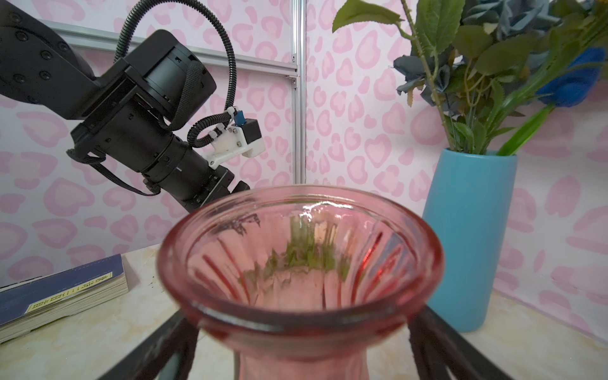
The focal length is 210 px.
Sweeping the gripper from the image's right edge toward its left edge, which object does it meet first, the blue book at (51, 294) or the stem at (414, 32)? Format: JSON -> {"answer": "the stem"}
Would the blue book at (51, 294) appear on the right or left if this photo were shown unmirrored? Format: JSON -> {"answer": "left"}
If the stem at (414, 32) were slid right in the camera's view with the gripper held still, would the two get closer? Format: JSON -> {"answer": "no"}
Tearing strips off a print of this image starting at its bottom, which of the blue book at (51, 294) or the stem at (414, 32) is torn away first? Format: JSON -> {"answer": "the blue book"}
